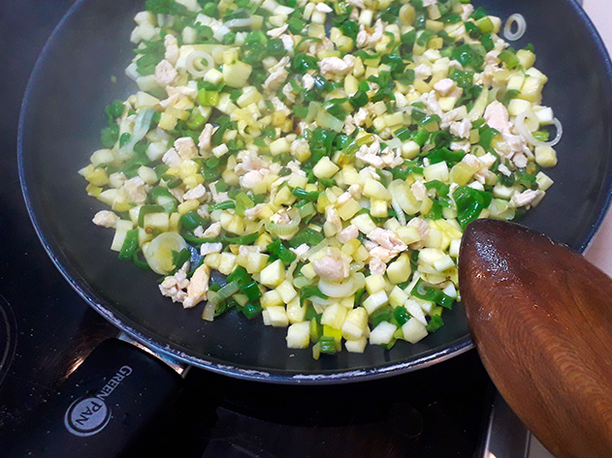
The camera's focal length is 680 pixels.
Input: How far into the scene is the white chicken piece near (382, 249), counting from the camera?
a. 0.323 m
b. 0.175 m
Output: a.
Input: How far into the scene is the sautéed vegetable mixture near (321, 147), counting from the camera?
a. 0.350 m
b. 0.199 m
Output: a.
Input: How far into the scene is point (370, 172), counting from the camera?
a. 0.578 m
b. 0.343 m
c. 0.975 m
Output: b.
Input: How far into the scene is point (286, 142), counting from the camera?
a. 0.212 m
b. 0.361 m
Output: b.
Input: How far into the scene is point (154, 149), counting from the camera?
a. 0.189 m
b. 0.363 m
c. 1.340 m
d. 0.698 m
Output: b.
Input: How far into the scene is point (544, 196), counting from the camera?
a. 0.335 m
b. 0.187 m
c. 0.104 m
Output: a.
